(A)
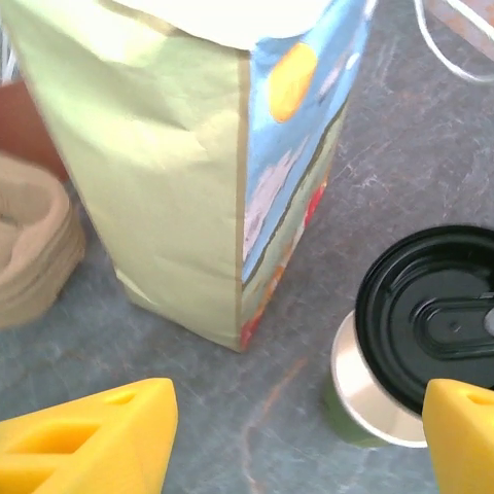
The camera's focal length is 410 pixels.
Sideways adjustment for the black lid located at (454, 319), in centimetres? right: 7.1
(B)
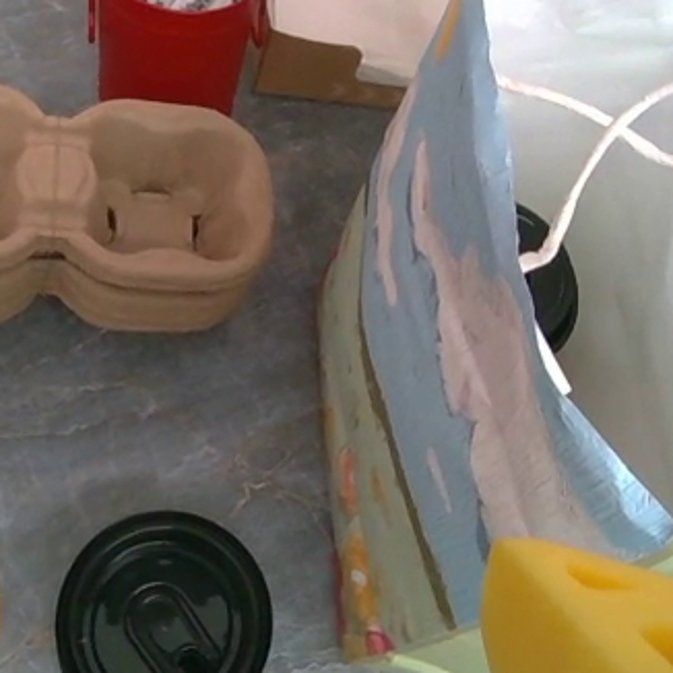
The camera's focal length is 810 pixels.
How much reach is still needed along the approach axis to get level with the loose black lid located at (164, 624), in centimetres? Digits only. 17.7
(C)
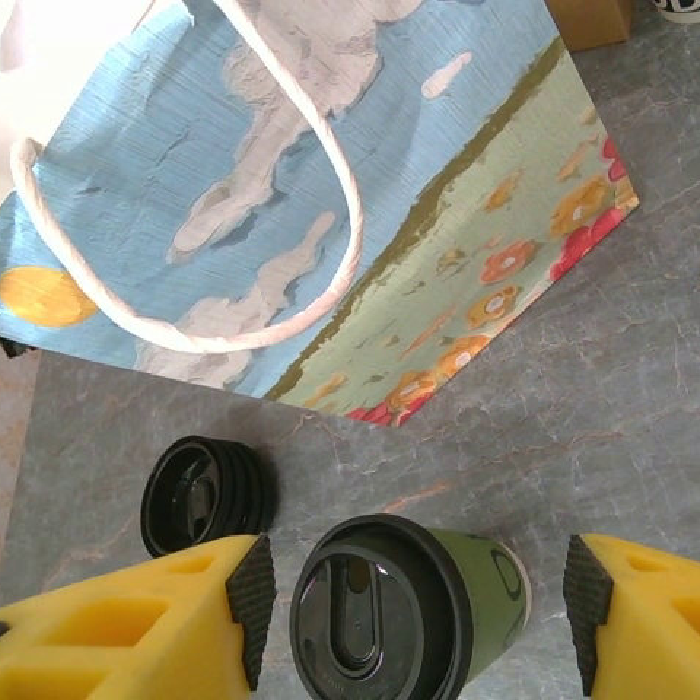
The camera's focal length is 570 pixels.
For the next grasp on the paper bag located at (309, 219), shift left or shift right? left
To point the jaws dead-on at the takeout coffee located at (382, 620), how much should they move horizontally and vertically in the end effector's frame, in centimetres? left: 1.4, down: 12.6
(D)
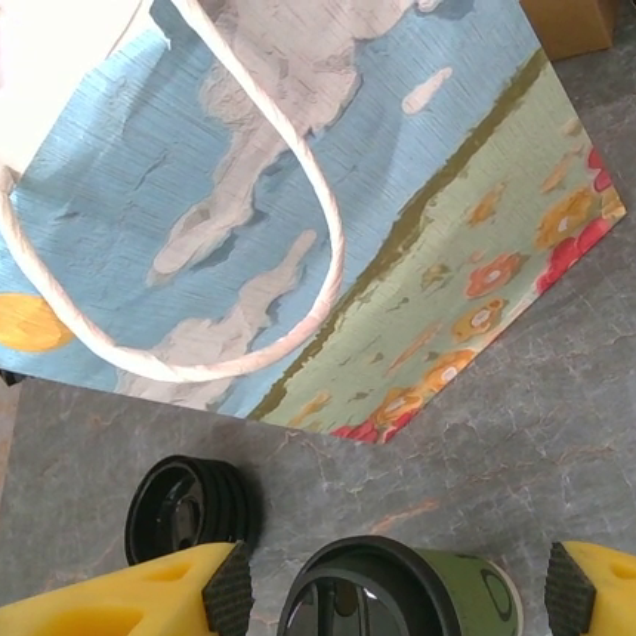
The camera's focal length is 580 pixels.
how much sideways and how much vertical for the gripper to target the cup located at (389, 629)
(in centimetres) left: 0.2, down: 12.2
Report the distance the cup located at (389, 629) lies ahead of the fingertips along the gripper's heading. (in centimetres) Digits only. 8.4
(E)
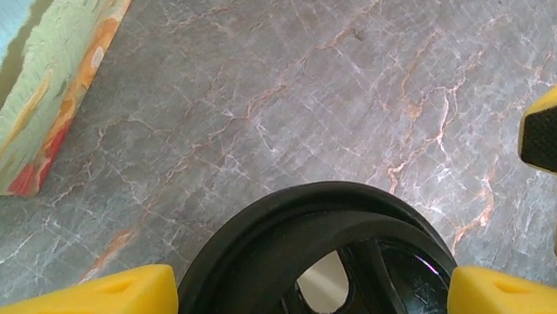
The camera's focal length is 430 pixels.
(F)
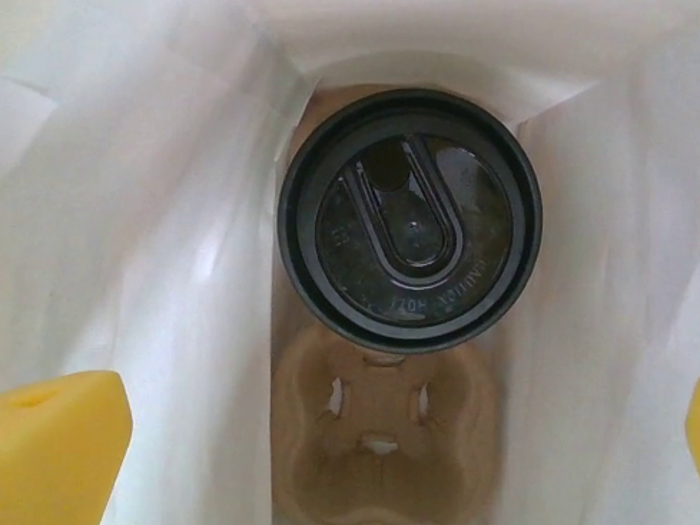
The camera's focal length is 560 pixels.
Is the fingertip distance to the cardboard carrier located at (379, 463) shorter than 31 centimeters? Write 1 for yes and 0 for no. 1
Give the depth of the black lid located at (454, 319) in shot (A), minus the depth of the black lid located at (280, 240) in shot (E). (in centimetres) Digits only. 8.1
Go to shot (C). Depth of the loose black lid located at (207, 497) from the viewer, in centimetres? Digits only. 41.0
